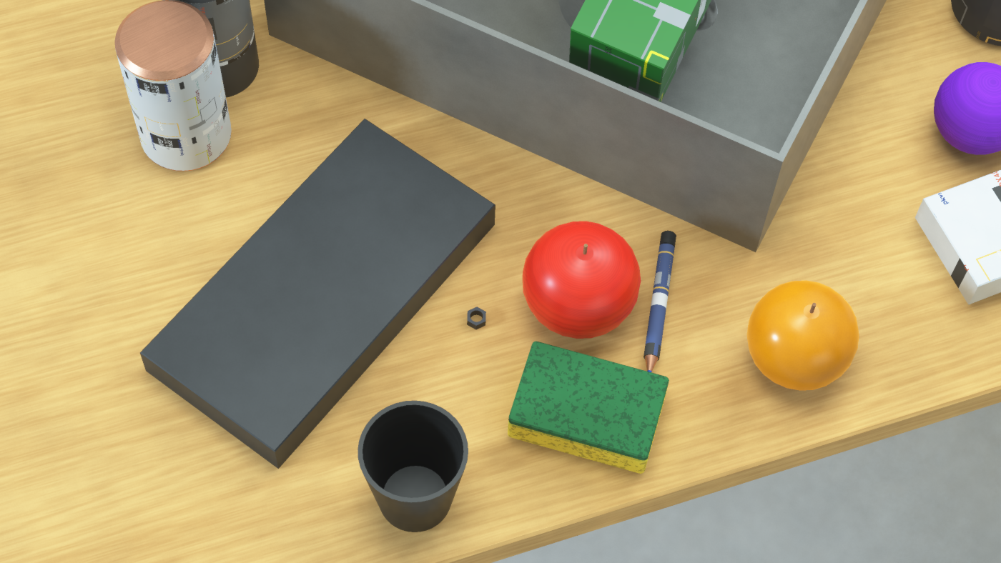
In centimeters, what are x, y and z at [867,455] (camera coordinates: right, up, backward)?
(39.1, -18.5, -194.9)

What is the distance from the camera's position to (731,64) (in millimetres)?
1372

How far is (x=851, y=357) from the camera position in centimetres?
121.2

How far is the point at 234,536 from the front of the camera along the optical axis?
1.187 m

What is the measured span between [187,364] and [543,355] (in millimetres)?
236

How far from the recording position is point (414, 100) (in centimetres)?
135.4

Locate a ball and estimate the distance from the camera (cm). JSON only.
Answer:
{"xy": [971, 108], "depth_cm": 129.2}

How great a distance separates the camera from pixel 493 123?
4.353 feet

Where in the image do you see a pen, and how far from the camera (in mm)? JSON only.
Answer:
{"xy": [659, 299], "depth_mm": 1266}

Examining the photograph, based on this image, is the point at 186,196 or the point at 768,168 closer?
the point at 768,168

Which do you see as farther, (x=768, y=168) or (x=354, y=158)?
(x=354, y=158)

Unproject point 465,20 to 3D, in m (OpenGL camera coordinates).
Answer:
(-0.024, 0.177, -1.242)

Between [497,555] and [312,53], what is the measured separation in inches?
16.23

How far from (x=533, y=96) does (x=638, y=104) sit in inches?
3.49

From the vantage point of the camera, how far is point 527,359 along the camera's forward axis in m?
1.223

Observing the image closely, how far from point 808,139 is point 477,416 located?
30.9cm

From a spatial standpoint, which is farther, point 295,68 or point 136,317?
point 295,68

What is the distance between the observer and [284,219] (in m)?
1.268

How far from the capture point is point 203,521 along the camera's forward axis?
3.910ft
